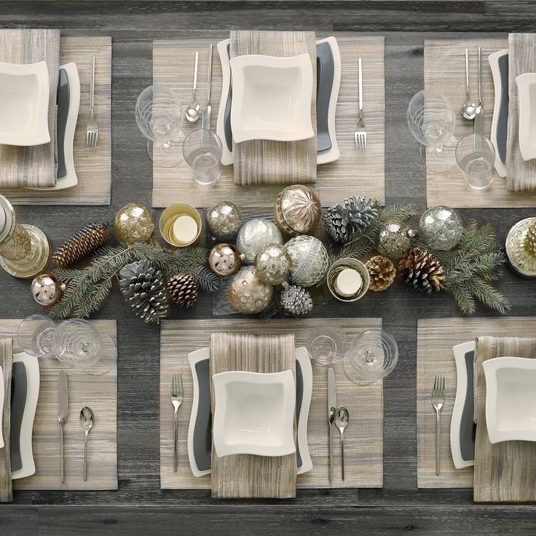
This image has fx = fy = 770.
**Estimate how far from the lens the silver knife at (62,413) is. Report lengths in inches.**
Approximately 62.0 in.

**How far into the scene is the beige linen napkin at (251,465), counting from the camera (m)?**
Approximately 1.564 m.

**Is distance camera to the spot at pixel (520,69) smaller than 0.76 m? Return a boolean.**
False

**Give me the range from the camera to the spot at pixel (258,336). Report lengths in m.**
Approximately 1.580 m.

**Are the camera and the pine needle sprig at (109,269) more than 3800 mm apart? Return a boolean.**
False

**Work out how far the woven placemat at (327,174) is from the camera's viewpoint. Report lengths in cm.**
Approximately 161.6 cm.

